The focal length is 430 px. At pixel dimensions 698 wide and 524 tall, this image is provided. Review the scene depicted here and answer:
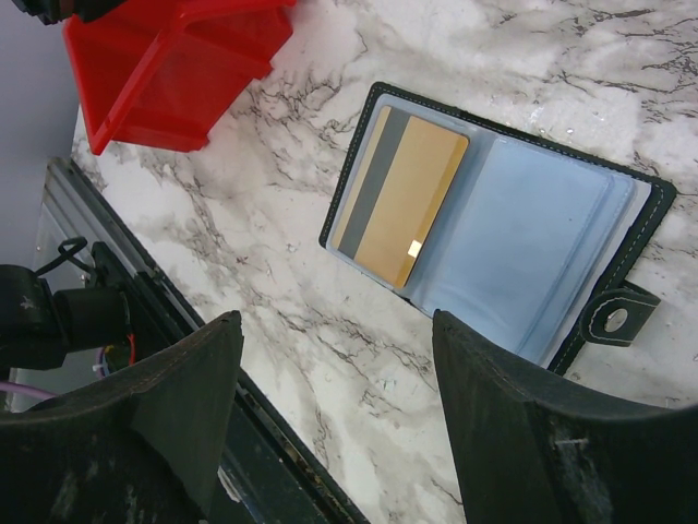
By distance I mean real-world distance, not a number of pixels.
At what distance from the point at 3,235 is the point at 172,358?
68.1cm

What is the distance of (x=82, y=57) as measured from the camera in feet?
1.087

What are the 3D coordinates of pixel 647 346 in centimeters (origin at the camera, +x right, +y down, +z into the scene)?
(12.2, 3.4, 17.5)

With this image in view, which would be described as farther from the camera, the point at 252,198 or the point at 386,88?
the point at 252,198

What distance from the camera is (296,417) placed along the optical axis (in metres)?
0.309

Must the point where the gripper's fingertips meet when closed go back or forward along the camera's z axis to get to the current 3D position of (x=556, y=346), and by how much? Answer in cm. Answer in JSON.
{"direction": "forward", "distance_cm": 4.1}

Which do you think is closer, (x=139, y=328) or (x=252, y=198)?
(x=252, y=198)

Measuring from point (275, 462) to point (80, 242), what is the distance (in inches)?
13.03

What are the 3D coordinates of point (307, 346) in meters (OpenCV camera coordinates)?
(-0.032, 0.057, 0.298)

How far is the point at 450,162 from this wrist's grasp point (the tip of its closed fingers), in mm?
107

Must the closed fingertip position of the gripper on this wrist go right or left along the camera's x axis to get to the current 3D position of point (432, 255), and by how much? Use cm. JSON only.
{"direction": "right", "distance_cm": 4.7}

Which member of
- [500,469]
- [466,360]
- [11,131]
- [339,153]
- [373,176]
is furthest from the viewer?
[11,131]

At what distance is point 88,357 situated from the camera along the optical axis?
531 millimetres

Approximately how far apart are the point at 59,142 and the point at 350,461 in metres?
0.586

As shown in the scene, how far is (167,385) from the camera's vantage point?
0.292 feet

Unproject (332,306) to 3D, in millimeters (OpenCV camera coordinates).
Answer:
(-13, 27, 282)

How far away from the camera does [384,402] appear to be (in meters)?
0.259

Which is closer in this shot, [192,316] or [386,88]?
[386,88]

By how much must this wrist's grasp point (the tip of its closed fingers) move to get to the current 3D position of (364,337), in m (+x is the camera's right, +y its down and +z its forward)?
(0.014, 0.026, 0.117)

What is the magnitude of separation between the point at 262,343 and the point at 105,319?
0.655ft

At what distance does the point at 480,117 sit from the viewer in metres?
0.213

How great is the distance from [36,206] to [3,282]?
318mm

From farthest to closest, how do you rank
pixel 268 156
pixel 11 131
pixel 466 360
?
pixel 11 131 → pixel 268 156 → pixel 466 360

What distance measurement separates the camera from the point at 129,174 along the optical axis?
449 mm

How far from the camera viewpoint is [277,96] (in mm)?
304

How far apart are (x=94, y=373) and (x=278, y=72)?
1.435ft

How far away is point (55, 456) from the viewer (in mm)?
56
